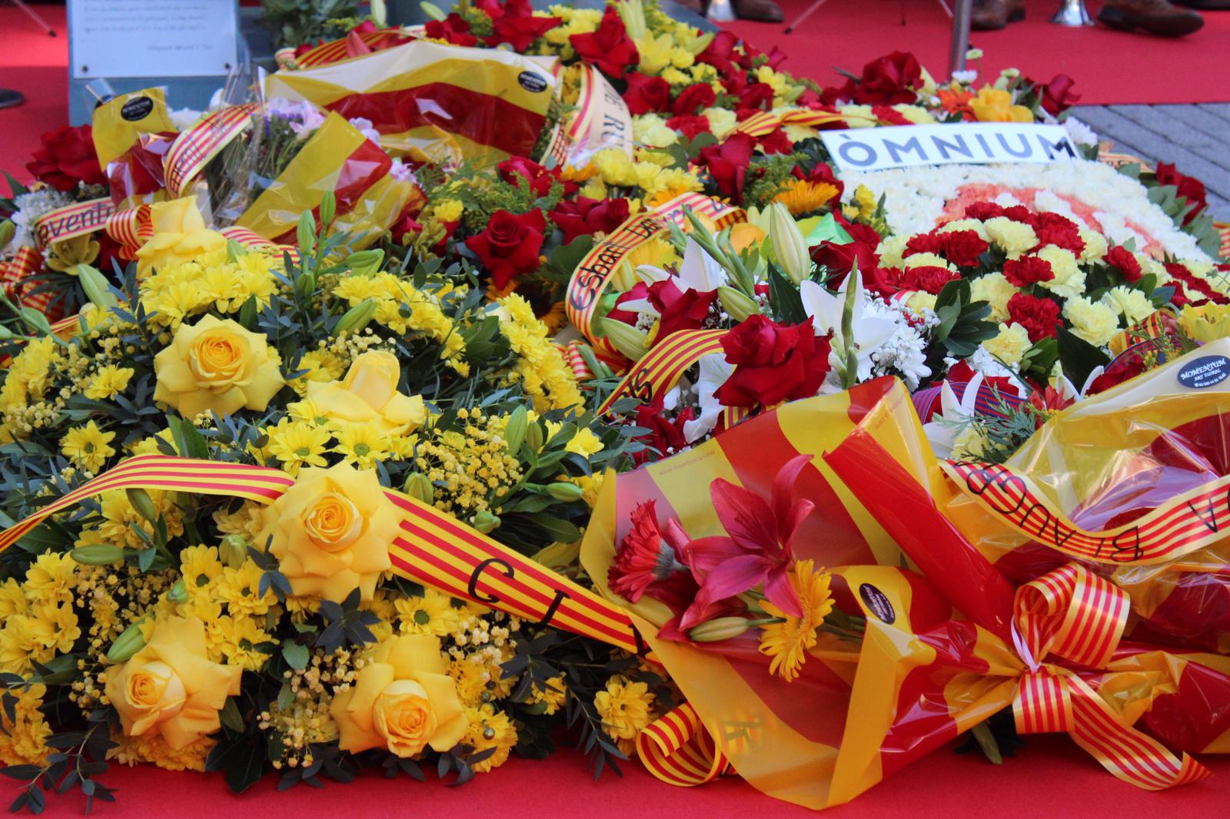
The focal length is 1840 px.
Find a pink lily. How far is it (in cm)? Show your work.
Location: (748, 545)
Edges: (686, 630), (802, 455)
Apparent span = sqrt((802 - 686)^2 + (630 - 455)^2) = 210 px
Real span: about 14.9 cm
Distance = focal length * real span / apparent span = 1840 * 14.9 / 210 = 130.6 cm
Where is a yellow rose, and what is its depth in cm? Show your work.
Location: (331, 532)
Edges: (307, 595), (356, 469)
Apparent span = sqrt((356 - 307)^2 + (595 - 469)^2) = 135 px
Real span: about 9.3 cm
Distance = focal length * real span / apparent span = 1840 * 9.3 / 135 = 126.8 cm
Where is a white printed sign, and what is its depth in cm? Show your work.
Location: (949, 144)
Edges: (826, 147), (1072, 141)
Apparent span = sqrt((1072 - 826)^2 + (147 - 141)^2) = 246 px
Real span: about 32.7 cm
Distance = focal length * real span / apparent span = 1840 * 32.7 / 246 = 244.6 cm
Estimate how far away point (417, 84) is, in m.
2.292
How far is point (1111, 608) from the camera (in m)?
1.307
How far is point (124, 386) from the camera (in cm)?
143.4
